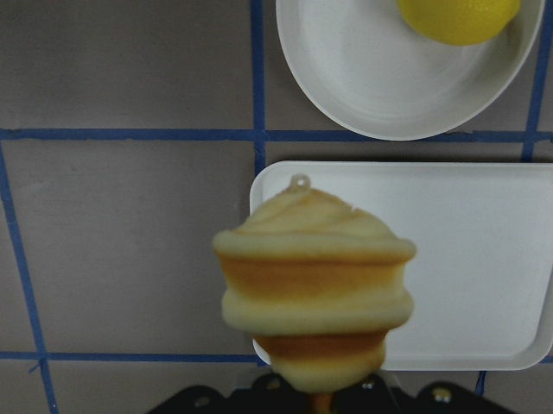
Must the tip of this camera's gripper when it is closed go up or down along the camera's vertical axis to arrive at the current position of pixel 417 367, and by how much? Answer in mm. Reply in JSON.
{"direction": "down", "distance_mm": 114}

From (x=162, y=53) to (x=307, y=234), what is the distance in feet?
0.89

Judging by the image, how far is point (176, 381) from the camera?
0.44 meters

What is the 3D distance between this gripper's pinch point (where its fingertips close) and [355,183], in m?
0.23

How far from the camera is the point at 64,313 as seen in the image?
41.5 cm

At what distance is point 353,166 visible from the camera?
36.1 cm

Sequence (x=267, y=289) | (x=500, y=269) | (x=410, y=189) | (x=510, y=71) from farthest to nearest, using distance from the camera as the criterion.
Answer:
(x=500, y=269)
(x=410, y=189)
(x=510, y=71)
(x=267, y=289)

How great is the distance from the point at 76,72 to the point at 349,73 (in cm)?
23.1

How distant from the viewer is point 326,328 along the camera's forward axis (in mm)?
115

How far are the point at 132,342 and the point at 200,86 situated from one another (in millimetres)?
278

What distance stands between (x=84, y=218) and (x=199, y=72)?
178 millimetres

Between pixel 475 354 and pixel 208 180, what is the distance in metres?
0.33

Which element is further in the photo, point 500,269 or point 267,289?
point 500,269

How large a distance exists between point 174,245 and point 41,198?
13.1 cm

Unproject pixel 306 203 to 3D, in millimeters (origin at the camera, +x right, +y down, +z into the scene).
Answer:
(8, 0, 136)

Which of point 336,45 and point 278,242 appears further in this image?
point 336,45

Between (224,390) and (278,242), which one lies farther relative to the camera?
(224,390)

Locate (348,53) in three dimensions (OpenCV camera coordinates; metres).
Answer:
(0.055, -0.123, 0.327)

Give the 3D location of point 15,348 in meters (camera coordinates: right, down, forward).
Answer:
(-0.288, 0.156, 0.430)

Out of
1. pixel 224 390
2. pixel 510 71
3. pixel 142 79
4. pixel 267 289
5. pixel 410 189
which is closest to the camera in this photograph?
pixel 267 289

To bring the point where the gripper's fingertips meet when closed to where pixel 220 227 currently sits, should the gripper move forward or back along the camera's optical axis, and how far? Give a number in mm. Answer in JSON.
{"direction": "forward", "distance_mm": 223}

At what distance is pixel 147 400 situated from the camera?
0.45m

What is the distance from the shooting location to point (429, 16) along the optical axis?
27.2cm

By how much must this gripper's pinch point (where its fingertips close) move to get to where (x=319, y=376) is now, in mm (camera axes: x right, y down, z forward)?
(0, -10, -43)

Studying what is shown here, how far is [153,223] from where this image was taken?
382 millimetres

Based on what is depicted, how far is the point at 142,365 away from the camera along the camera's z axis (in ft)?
1.43

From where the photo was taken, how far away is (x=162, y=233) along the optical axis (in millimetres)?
385
